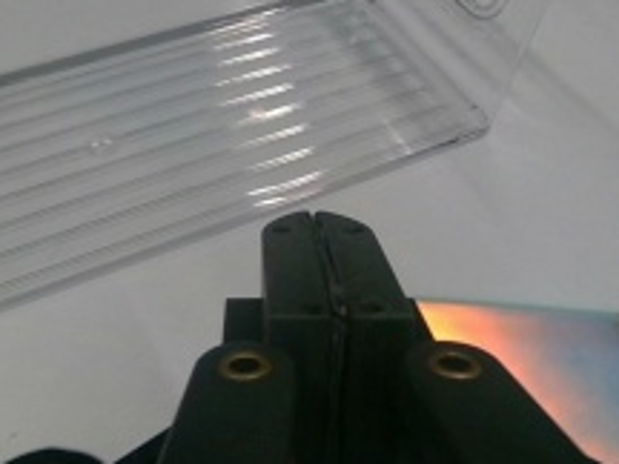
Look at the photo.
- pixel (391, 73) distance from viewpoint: 9.0 inches
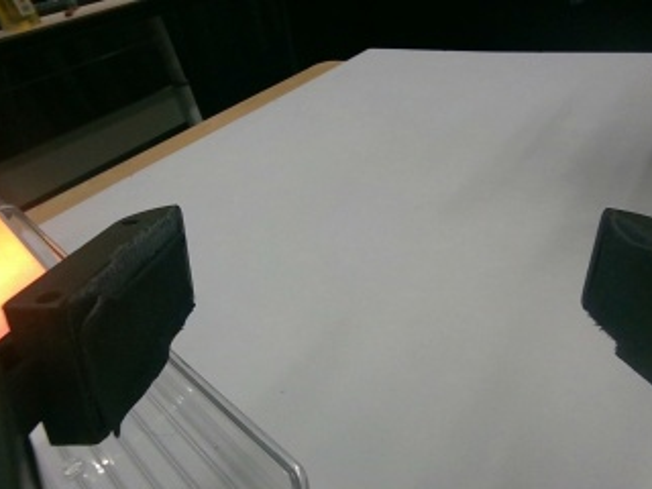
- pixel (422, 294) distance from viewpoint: 9.3 inches
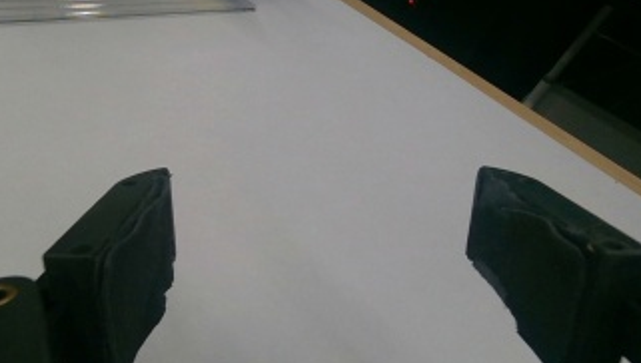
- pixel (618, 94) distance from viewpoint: 59.8 inches
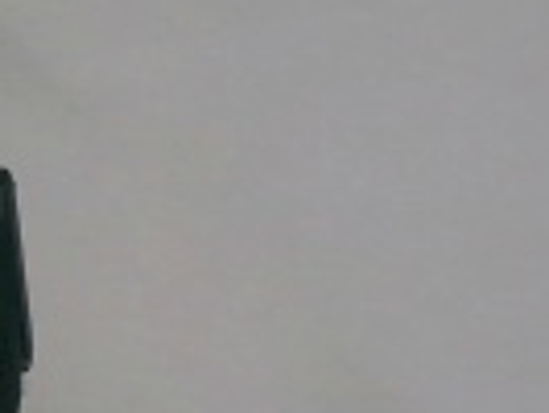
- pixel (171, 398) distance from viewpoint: 8.1 inches
